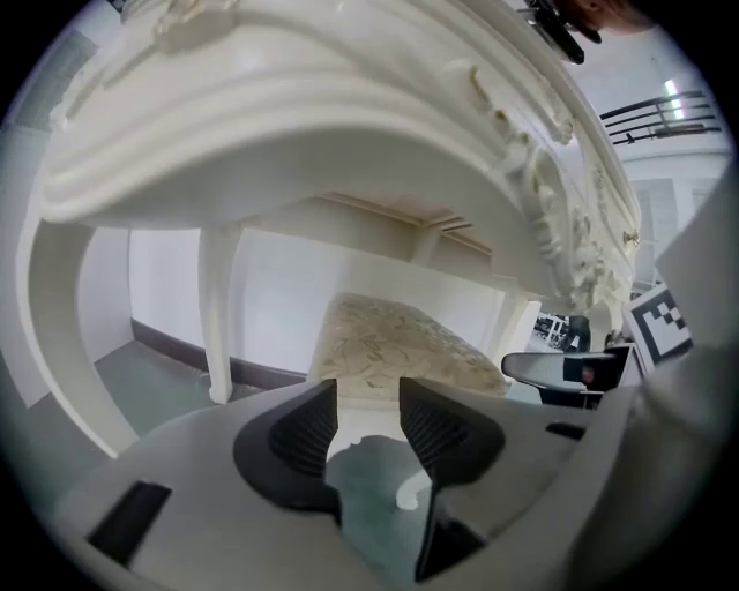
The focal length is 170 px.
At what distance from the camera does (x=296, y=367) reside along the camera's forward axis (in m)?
0.540

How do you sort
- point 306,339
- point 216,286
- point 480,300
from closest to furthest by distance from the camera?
1. point 216,286
2. point 306,339
3. point 480,300

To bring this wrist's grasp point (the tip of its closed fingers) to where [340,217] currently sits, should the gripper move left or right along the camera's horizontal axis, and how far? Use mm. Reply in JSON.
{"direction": "left", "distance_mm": 65}

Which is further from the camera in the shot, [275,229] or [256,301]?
[256,301]

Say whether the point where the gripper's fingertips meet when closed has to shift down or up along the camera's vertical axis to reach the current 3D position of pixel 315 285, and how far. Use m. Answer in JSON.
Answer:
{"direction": "up", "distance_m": 0.084}

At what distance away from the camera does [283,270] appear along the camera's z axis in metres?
0.466

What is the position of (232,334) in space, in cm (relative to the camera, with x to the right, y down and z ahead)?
(-44.2, 12.3, 48.0)

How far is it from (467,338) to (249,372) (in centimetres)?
80.7

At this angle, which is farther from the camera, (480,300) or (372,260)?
(480,300)

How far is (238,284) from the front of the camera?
0.451 meters

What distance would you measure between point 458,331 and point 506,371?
52.0 centimetres

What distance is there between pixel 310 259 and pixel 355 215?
20.3 cm

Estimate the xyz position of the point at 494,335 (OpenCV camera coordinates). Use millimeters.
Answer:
(485, 151, 582)

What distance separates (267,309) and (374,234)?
1.254ft

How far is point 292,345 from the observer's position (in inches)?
20.53

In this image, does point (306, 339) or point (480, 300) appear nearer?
point (306, 339)

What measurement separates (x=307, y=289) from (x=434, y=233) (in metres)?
0.365

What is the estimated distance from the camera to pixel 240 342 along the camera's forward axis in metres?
0.490

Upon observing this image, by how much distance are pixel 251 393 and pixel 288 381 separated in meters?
0.142

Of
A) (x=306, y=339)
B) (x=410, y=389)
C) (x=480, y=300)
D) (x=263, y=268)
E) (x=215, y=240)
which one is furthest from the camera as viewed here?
(x=480, y=300)

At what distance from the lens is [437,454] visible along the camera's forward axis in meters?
0.062

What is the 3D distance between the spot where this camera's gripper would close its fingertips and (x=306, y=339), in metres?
0.469

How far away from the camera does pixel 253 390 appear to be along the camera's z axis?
0.500 meters

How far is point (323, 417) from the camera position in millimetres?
80

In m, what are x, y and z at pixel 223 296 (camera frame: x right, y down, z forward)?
(-0.351, -0.001, 0.352)

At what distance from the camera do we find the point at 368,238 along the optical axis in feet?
1.168

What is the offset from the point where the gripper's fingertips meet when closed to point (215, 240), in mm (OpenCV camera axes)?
(-327, -170, 177)
